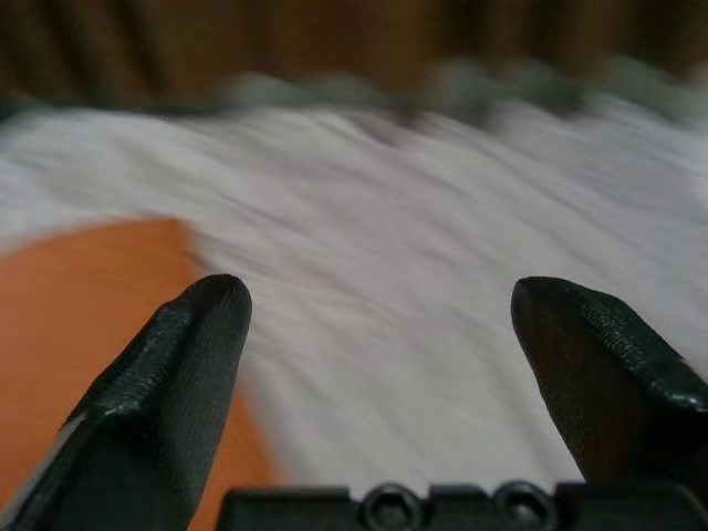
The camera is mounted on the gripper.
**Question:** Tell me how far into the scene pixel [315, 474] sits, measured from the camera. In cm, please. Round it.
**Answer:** Its depth is about 34 cm.

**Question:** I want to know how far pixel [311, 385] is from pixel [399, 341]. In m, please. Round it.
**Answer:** Estimated: 0.09 m.

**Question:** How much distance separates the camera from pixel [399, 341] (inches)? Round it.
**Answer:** Its depth is about 17 in.

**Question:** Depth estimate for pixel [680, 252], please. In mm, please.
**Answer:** Somewhere near 474 mm.

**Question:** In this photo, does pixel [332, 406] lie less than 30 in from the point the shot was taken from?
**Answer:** Yes

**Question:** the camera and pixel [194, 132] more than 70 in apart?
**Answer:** No

